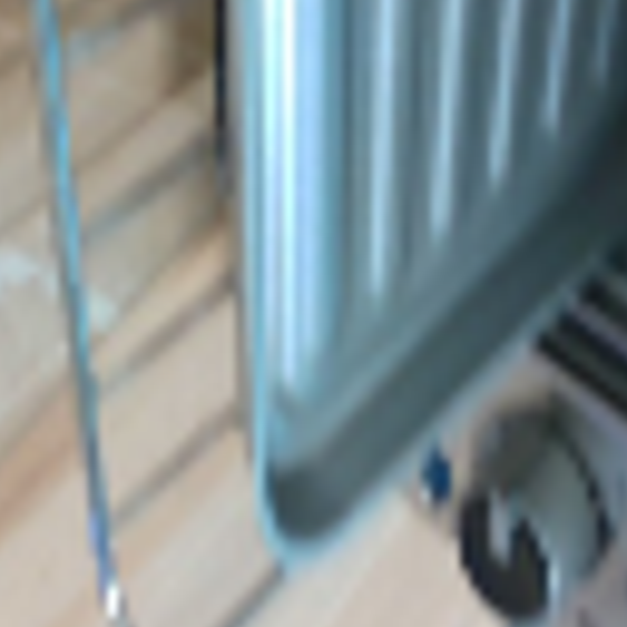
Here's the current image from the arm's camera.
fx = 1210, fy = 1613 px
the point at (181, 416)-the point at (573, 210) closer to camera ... The point at (573, 210).
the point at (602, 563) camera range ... 30.7 centimetres.
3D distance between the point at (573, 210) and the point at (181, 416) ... 15.5 centimetres.
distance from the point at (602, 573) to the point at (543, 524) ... 2.7 centimetres.
